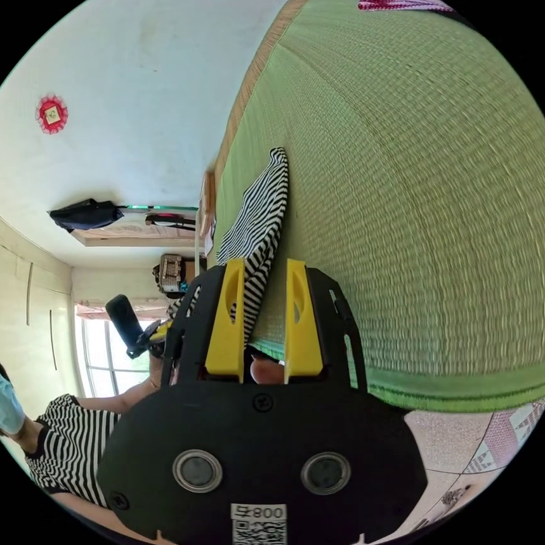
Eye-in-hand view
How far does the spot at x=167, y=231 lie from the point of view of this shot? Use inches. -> The depth is 79.3 inches.
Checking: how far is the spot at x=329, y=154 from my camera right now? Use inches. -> 7.5 inches, roughly.
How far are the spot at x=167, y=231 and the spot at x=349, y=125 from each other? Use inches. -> ~93.9 inches
